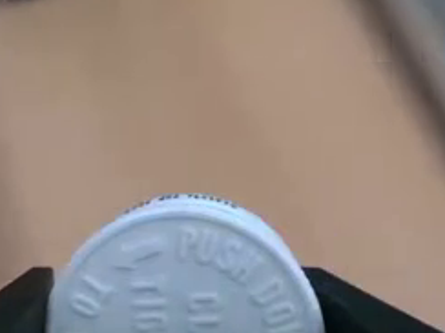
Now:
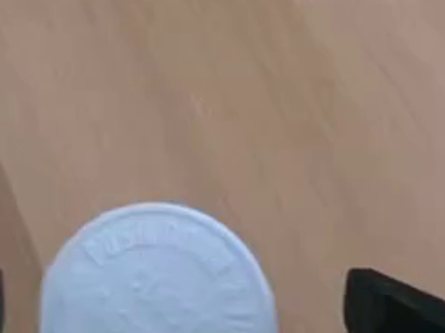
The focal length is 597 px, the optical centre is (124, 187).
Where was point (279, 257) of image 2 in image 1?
hidden
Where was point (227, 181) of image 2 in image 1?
hidden
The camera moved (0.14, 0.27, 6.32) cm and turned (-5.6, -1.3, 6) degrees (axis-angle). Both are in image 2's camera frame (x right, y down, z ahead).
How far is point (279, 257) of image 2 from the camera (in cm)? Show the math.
In image 1: hidden, so can't triangulate
Depth: about 19.9 cm
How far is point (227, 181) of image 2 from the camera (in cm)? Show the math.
In image 1: hidden, so can't triangulate
Depth: about 20.8 cm
